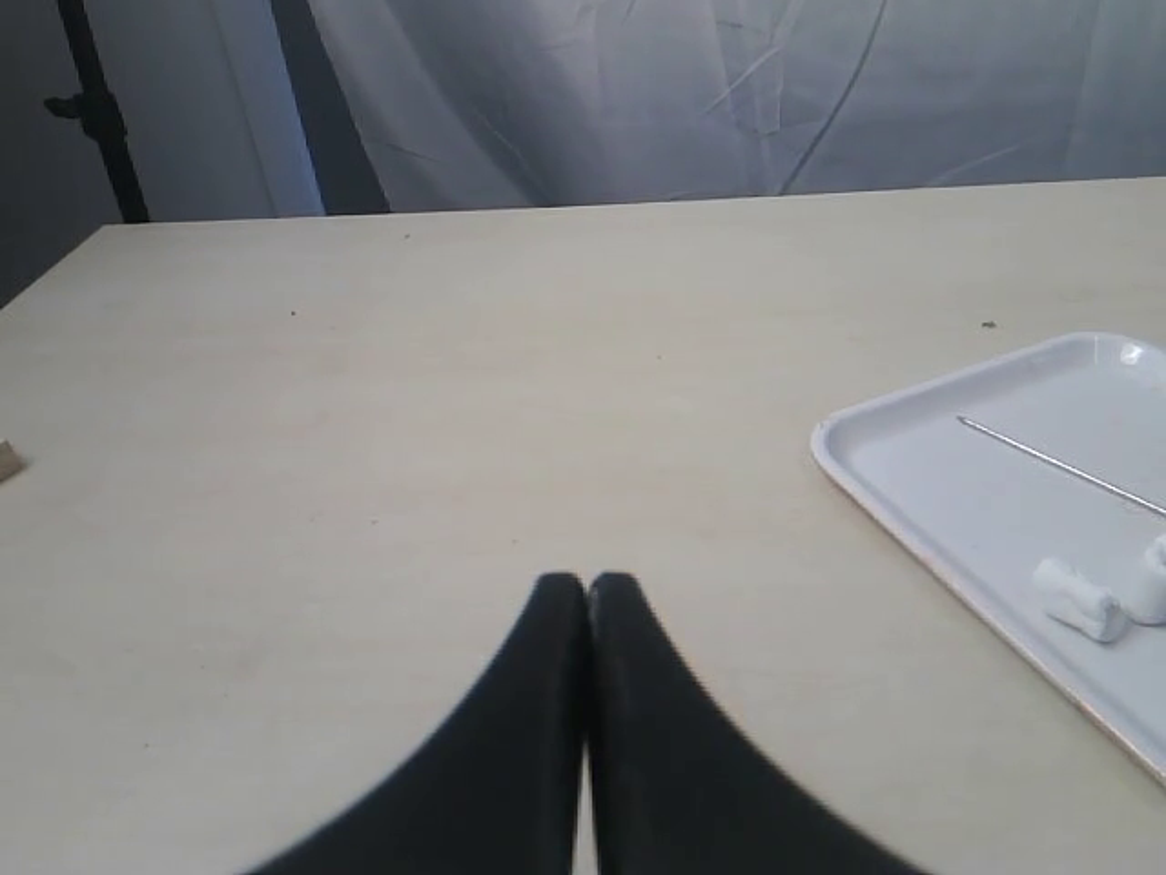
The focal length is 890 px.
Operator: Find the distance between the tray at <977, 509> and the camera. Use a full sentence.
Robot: The tray at <977, 509> lies at roughly 36.9 centimeters from the camera.
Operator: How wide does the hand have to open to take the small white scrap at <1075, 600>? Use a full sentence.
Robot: Measured across, the small white scrap at <1075, 600> comes to 1.8 centimeters.
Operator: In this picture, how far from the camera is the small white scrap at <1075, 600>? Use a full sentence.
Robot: Relative to the camera, the small white scrap at <1075, 600> sits at a depth of 32.3 centimeters.
